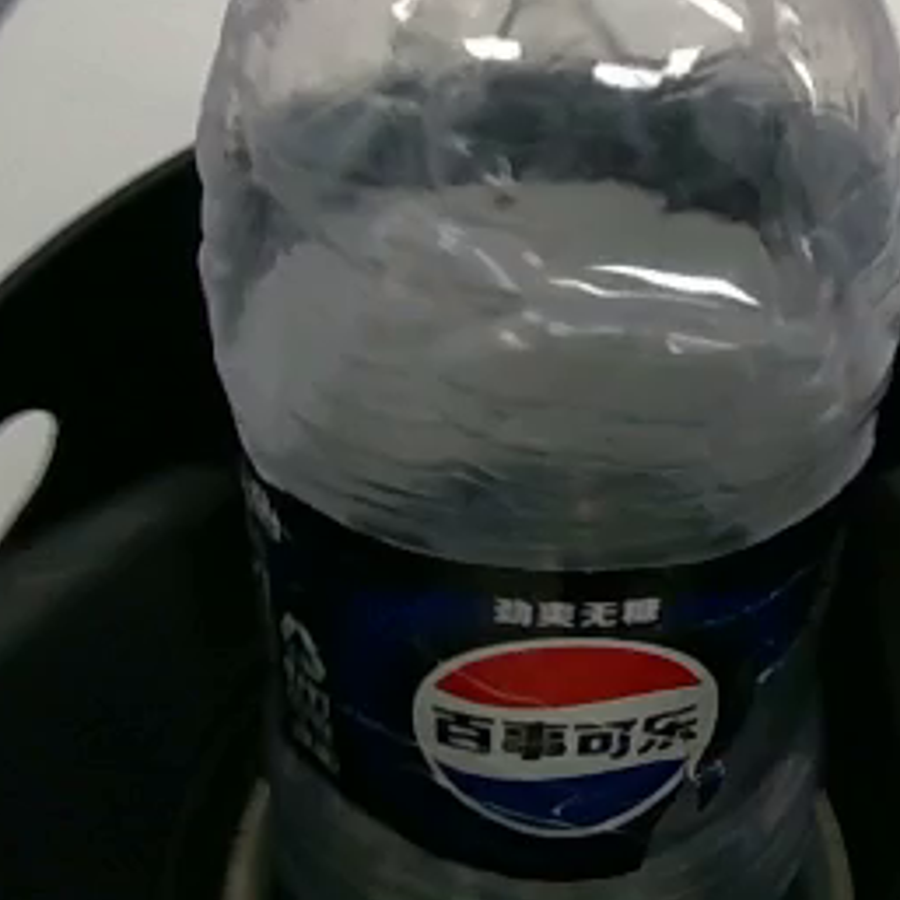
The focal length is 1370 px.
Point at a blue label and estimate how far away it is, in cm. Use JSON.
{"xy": [516, 719], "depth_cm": 12.2}
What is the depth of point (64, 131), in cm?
47.1
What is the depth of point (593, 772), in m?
0.126
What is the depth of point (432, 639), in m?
0.118
